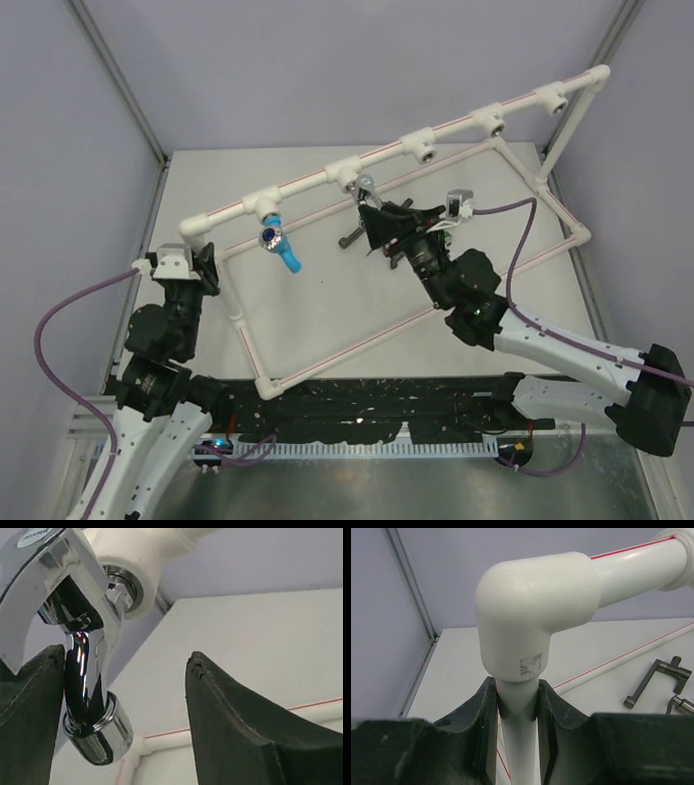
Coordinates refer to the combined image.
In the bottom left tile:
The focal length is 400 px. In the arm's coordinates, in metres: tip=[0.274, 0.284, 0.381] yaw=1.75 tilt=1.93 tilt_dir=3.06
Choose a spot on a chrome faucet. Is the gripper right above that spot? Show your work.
Chrome faucet: at (39, 571)
Going straight down, the gripper lands at: (123, 659)
Gap right in the picture ≈ 0.001 m
Gap up in the picture ≈ -0.013 m, ignoring height (the point only appears above the landing spot because of the viewpoint)
Picture right, in the arm's axes = (cos(yaw), sin(yaw)) = (cos(1.75), sin(1.75)) = (-0.178, 0.984)
Picture up, in the arm's axes = (-sin(yaw), cos(yaw)) = (-0.984, -0.178)
Move = gap right × picture right + gap up × picture up = 0.001 × (-0.178, 0.984) + (-0.013) × (-0.984, -0.178) = (0.013, 0.003) m
New position = tip + move = (0.274, 0.284) + (0.013, 0.003) = (0.287, 0.287) m
Distance to move = √(0.013² + 0.003²) = 0.013 m
Lined up (within 0.02 m)? 0.013 < 0.02, so yes
